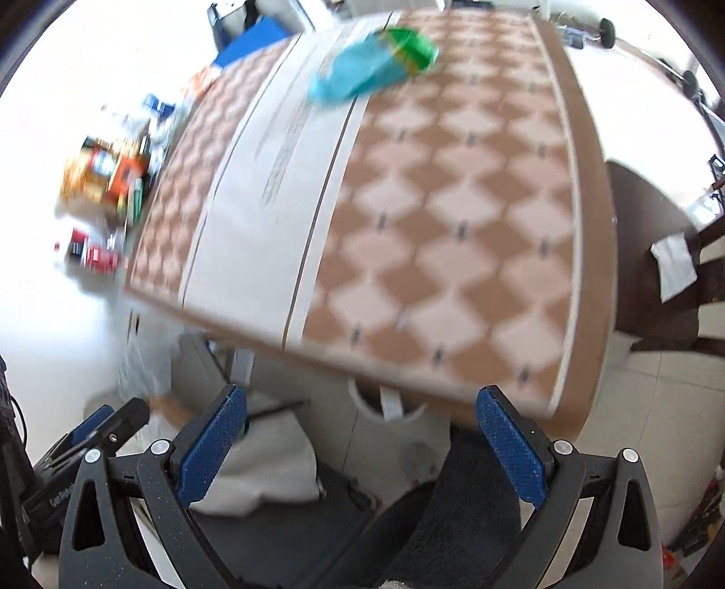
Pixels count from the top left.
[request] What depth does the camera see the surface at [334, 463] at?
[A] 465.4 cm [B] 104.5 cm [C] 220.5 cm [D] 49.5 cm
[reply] [B]
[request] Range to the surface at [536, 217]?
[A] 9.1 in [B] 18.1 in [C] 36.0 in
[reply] [A]
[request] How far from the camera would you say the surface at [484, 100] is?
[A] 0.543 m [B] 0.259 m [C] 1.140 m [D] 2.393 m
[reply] [B]
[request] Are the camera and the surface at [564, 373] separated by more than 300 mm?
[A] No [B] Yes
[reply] [A]
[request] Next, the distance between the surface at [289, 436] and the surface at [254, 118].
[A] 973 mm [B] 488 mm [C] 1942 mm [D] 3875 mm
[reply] [A]
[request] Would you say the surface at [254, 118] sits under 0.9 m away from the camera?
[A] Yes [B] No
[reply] [A]
